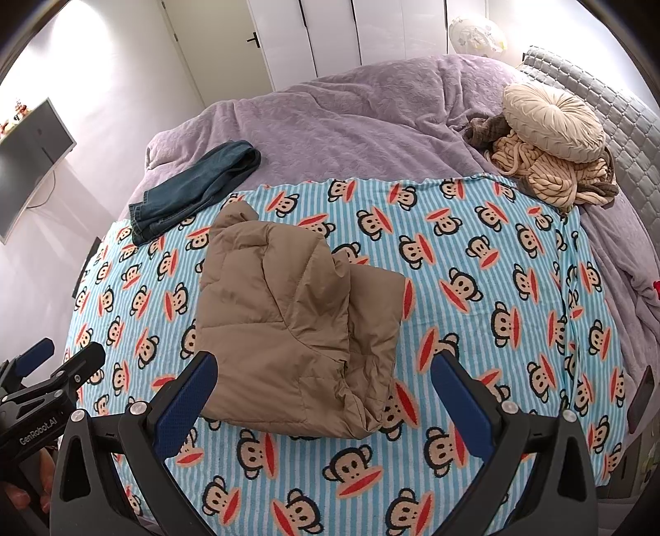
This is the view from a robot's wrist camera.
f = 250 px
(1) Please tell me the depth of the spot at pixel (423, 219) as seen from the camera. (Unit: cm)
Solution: 50.4 centimeters
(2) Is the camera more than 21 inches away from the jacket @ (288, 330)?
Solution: nope
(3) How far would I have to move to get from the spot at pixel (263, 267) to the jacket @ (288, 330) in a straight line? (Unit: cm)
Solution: 9.7 centimeters
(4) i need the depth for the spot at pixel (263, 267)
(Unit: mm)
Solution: 342 millimeters
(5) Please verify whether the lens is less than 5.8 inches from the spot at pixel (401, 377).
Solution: nope
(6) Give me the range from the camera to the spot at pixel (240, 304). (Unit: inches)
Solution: 12.7 inches
